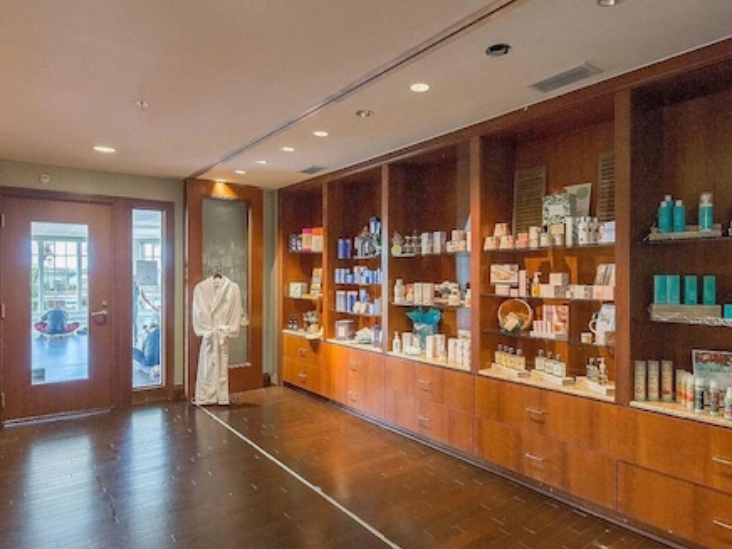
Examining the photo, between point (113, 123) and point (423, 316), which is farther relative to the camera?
point (423, 316)

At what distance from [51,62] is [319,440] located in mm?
3415

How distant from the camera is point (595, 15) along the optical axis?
211cm

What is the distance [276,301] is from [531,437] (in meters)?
3.98

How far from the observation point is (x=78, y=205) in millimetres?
5047

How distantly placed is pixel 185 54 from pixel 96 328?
3.83 metres

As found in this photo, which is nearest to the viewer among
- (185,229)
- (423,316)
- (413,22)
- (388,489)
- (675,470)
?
(413,22)

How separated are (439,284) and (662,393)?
2102mm

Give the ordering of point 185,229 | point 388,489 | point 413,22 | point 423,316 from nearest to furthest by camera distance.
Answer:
point 413,22 → point 388,489 → point 423,316 → point 185,229

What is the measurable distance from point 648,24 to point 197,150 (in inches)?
141

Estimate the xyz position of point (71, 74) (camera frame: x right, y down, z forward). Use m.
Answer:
(-1.70, -1.15, 2.66)

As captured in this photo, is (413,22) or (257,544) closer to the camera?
(413,22)

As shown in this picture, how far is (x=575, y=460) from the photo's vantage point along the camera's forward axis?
3011 millimetres

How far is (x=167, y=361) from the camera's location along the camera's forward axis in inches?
220

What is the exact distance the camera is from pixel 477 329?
369cm

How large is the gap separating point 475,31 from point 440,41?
0.18 metres

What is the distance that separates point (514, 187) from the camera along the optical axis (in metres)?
3.87

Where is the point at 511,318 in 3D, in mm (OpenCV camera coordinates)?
(1131, 340, 3671)

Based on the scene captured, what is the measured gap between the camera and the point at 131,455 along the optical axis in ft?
12.5

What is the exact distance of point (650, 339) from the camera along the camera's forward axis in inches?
115

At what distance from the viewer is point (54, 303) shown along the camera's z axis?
194 inches

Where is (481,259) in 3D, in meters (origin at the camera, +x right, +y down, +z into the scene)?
(0.91, -0.12, 3.73)

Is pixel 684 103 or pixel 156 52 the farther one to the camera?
pixel 684 103
